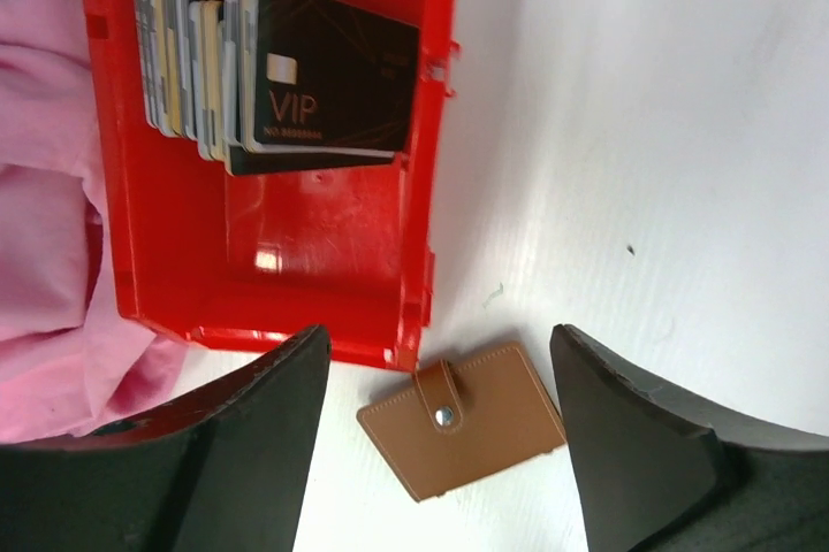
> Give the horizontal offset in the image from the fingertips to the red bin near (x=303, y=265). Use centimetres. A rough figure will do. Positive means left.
+7
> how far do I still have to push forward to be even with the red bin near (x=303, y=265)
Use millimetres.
94
